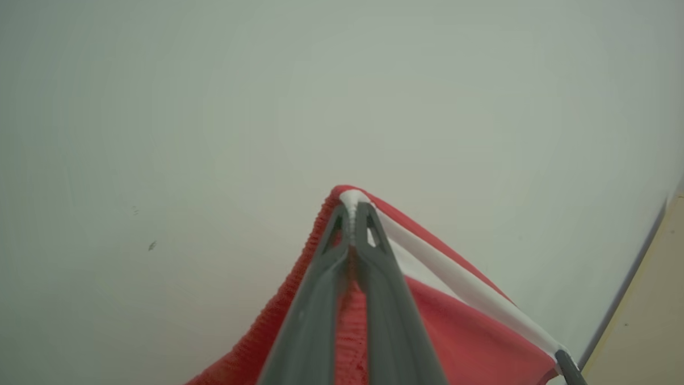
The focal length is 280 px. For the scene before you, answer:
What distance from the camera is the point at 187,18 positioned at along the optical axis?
0.23 metres

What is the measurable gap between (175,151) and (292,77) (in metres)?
0.13

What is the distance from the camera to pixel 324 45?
297 millimetres

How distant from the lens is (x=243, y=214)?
0.29 m

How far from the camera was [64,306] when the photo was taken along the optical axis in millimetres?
220

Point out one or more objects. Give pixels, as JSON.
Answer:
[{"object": "garment", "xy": [467, 340]}]

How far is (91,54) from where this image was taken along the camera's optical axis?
0.21 metres

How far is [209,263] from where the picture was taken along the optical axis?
0.28 meters

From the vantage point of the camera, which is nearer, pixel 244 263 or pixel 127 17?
pixel 127 17

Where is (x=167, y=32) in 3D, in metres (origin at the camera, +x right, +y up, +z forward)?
(-0.144, 0.133, 0.229)

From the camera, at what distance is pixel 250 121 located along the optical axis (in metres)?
0.27

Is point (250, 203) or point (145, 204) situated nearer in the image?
point (145, 204)

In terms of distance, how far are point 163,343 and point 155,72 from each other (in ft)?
0.83

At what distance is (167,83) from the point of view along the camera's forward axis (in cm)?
23.5

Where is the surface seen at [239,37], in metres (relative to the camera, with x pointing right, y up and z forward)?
(-0.092, 0.139, 0.252)

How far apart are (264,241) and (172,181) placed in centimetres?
10.9
